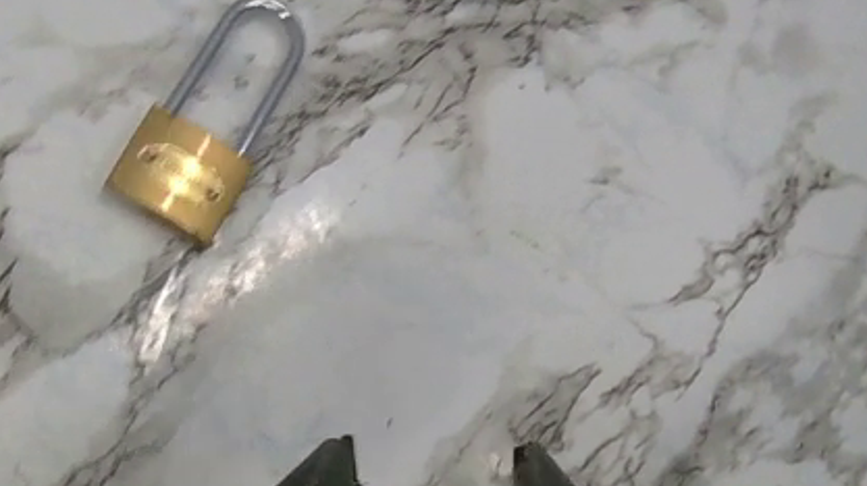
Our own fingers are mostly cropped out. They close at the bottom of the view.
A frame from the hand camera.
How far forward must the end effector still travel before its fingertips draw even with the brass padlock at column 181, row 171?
Still 3.7 in.

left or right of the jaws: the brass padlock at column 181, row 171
The answer is left.

